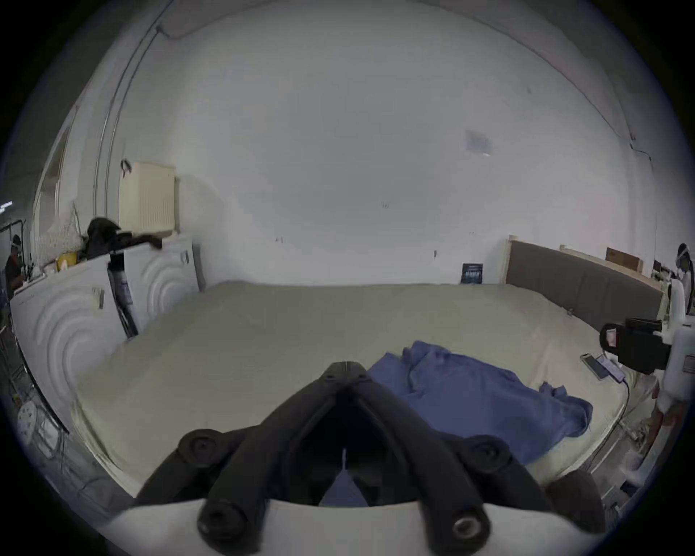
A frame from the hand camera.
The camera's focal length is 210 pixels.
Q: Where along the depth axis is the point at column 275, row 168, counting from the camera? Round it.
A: 42 in.
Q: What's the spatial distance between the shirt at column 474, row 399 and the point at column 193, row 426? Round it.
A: 25 in.
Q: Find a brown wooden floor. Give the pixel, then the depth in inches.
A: I can't spot any brown wooden floor.
